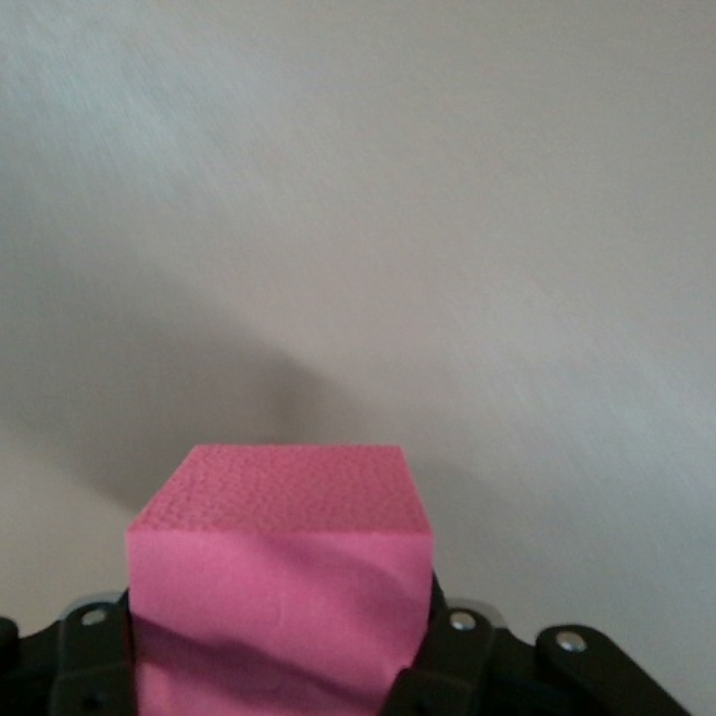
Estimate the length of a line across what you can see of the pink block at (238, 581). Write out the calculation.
Actual size ≈ 5.7 cm
Edges: (130, 581), (430, 581)
Apparent size = 430 − 130 = 300 px
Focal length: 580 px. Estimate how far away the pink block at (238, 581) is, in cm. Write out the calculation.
Depth = focal length × actual size ÷ apparent size = 580 × 5.7 ÷ 300 = 11.0 cm
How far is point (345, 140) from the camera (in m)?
0.20
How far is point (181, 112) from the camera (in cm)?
19.8
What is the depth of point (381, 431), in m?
0.21
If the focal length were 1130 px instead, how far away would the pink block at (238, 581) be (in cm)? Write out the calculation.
Depth = focal length × actual size ÷ apparent size = 1130 × 5.7 ÷ 300 = 21.5 cm
